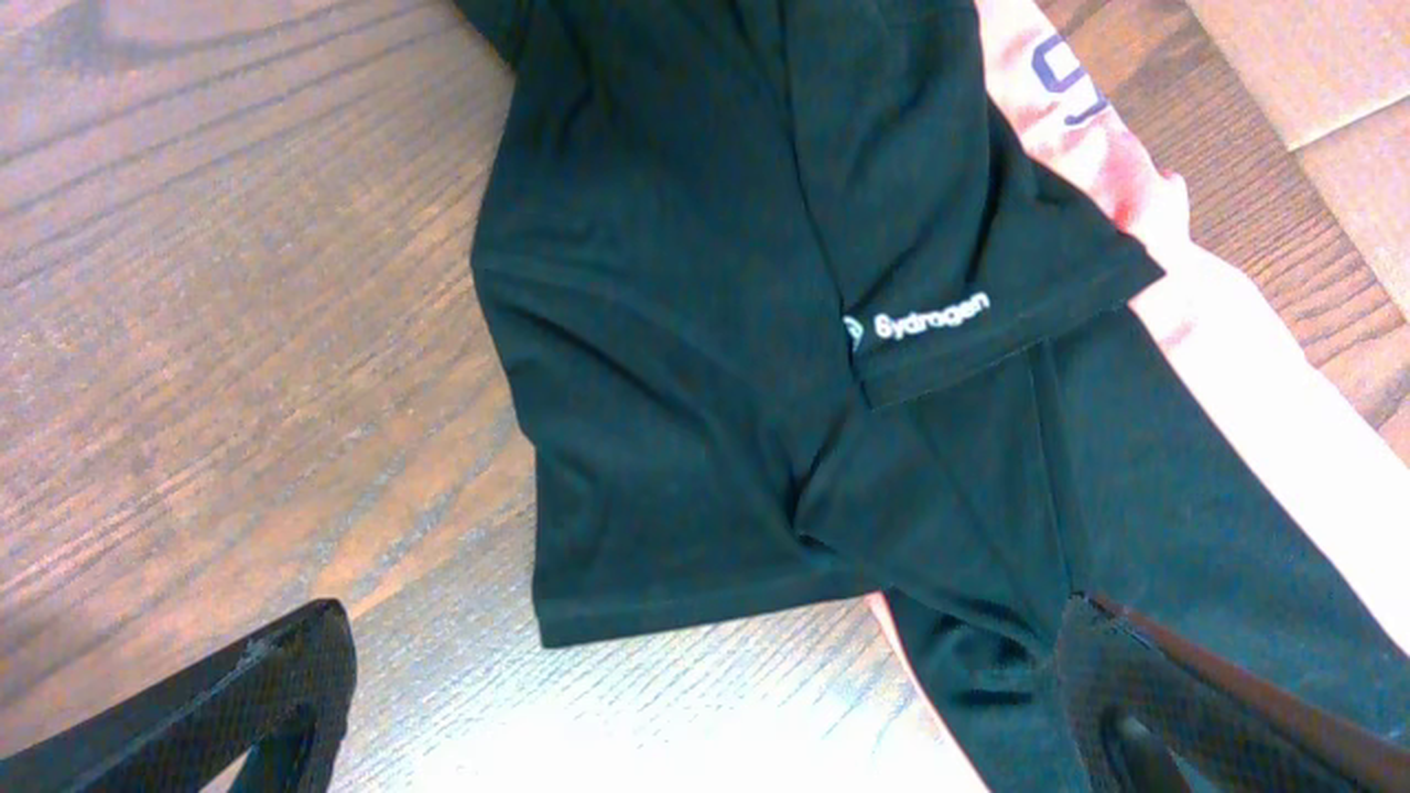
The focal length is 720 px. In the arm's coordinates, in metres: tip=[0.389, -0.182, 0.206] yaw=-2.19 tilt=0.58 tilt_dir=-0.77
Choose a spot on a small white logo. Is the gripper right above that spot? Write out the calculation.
Small white logo: at (922, 320)
Where the gripper would land: (650, 547)
Offset right in the image ≈ 0.112 m
Offset up in the image ≈ 0.096 m
Image right, in the arm's axes = (cos(yaw), sin(yaw)) = (cos(-2.19), sin(-2.19)) = (-0.580, -0.814)
Image up, in the arm's axes = (-sin(yaw), cos(yaw)) = (0.814, -0.580)
Move = offset right × image right + offset up × image up = 0.112 × (-0.580, -0.814) + 0.096 × (0.814, -0.580) = (0.013, -0.147) m
New position = tip + move = (0.389, -0.182) + (0.013, -0.147) = (0.402, -0.329) m
Distance to move = √(0.013² + (-0.147)²) = 0.148 m
Lined up (within 0.02 m)? 0.148 ≥ 0.02, so no
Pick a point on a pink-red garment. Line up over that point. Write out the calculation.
Pink-red garment: at (1333, 474)
Where the gripper would land: (650, 547)
Offset right in the image ≈ 0.320 m
Offset up in the image ≈ 0.033 m
Image right, in the arm's axes = (cos(yaw), sin(yaw)) = (cos(-2.19), sin(-2.19)) = (-0.580, -0.814)
Image up, in the arm's axes = (-sin(yaw), cos(yaw)) = (0.814, -0.580)
Move = offset right × image right + offset up × image up = 0.320 × (-0.580, -0.814) + 0.033 × (0.814, -0.580) = (-0.159, -0.280) m
New position = tip + move = (0.389, -0.182) + (-0.159, -0.280) = (0.230, -0.462) m
Distance to move = √((-0.159)² + (-0.280)²) = 0.322 m
Already lined up (within 0.02 m)? 0.322 ≥ 0.02, so no
